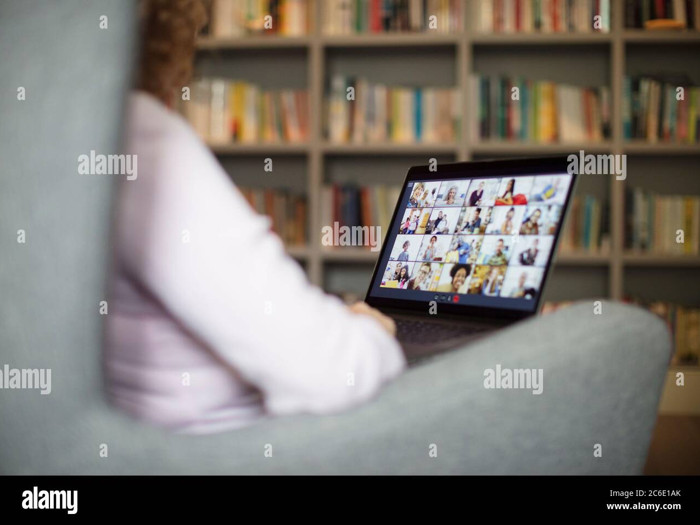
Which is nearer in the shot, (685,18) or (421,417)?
(421,417)

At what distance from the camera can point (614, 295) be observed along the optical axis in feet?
8.47

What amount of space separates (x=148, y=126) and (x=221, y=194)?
10 cm

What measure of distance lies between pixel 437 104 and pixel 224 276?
2.30 metres

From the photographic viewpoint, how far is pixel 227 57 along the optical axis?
294 centimetres

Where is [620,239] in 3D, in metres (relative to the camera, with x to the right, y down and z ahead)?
(1.13, -0.10, 2.55)

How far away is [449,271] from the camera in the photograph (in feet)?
3.50

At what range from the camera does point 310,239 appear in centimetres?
270

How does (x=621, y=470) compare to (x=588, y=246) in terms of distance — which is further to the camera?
(x=588, y=246)

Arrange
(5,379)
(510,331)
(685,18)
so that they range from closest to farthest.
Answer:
1. (5,379)
2. (510,331)
3. (685,18)

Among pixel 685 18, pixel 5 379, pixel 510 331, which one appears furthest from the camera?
pixel 685 18

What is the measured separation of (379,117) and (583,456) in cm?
224

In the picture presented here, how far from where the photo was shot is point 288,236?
2.75m

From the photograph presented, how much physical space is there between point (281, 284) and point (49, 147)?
0.21 m

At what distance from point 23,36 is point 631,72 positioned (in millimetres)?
2840

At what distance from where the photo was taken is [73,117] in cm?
45

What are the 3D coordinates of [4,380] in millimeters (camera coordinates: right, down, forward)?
(-260, 89, 459)

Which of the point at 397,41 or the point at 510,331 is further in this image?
the point at 397,41

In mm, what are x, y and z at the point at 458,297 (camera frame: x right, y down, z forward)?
(185, 61, 1044)

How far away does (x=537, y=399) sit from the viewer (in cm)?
55

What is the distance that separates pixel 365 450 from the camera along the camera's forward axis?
0.52 metres

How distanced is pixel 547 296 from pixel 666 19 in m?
1.28

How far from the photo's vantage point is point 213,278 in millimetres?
504
